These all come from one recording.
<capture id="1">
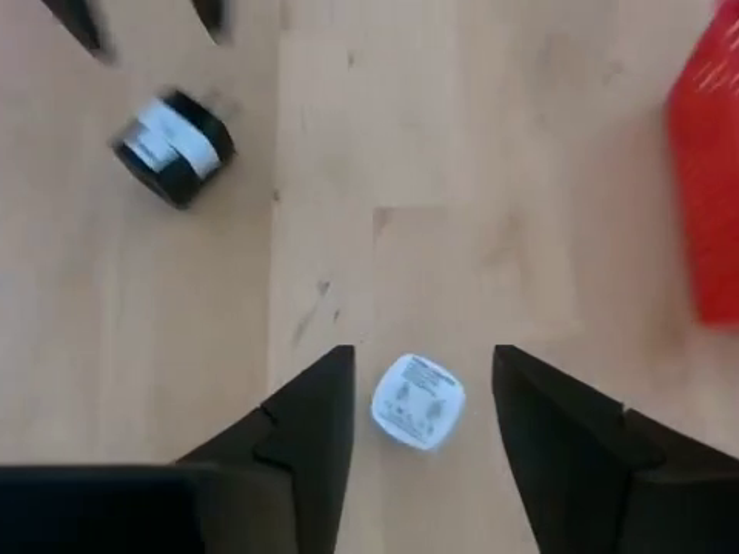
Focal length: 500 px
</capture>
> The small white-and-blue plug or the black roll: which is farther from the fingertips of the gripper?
The black roll
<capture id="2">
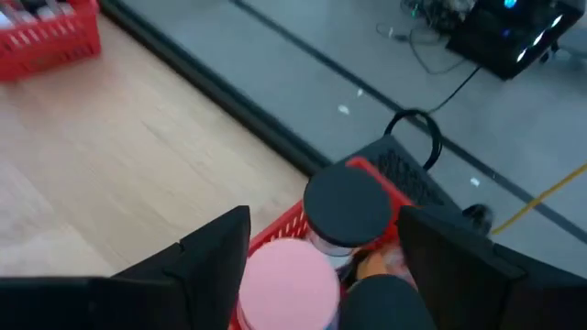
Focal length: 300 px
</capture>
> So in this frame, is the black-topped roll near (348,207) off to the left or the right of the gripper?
Right
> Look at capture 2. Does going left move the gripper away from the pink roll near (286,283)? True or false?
False
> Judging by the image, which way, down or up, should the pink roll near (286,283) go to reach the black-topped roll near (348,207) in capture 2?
Up
